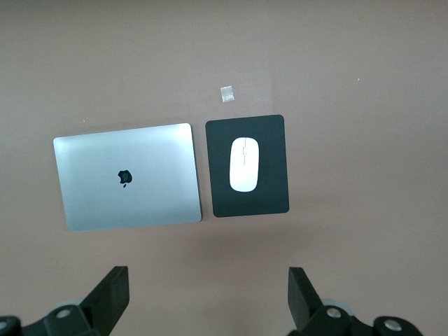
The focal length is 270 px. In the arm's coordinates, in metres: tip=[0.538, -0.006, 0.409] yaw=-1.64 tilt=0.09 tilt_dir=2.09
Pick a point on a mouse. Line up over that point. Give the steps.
Mouse: at (244, 164)
Going straight down, the gripper lands at: (235, 174)
Error right in the image ≈ 0.020 m
Error up in the image ≈ 0.021 m
Image right, in the arm's axes = (cos(yaw), sin(yaw)) = (cos(-1.64), sin(-1.64)) = (-0.069, -0.998)
Image up, in the arm's axes = (-sin(yaw), cos(yaw)) = (0.998, -0.069)
Move = error right × image right + error up × image up = 0.020 × (-0.069, -0.998) + 0.021 × (0.998, -0.069) = (0.020, -0.021) m
Target = tip + move = (0.538, -0.006) + (0.020, -0.021) = (0.558, -0.027) m
Distance to move = √(0.020² + (-0.021)²) = 0.029 m
Lined up to begin with (within 0.02 m)? 0.029 ≥ 0.02, so no
